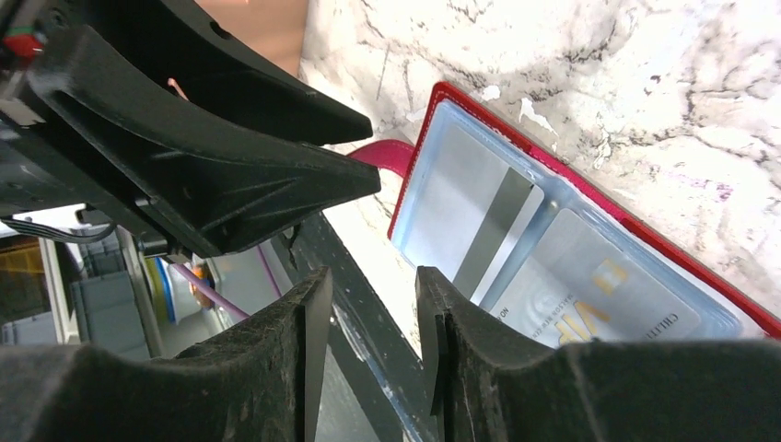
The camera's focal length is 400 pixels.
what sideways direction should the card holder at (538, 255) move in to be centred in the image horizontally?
Left
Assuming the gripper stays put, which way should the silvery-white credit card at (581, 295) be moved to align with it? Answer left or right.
Left
